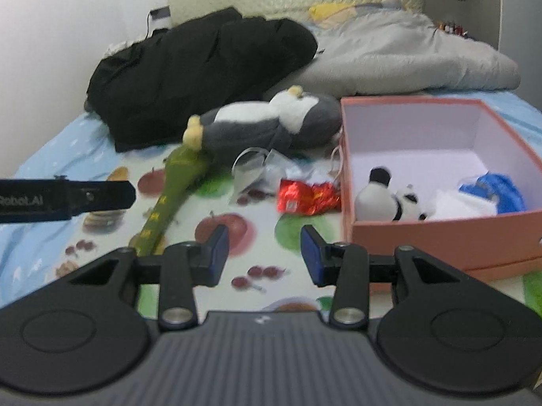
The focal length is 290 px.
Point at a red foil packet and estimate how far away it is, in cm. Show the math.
Position in the image: (297, 197)
Endpoints: (307, 215), (310, 185)
Span in pixels = √((310 − 307)² + (215 − 185)²) = 30 px
True span ≈ 5.0 cm
Depth = focal length × true span / span in pixels = 290 × 5.0 / 30 = 48.3 cm
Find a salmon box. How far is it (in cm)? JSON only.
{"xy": [433, 144], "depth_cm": 54.3}
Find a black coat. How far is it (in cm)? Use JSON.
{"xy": [218, 58], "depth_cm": 72.8}
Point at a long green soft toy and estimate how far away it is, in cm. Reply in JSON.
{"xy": [185, 165], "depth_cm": 54.0}
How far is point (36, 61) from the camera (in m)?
1.198
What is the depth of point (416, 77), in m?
0.737
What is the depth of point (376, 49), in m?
0.828
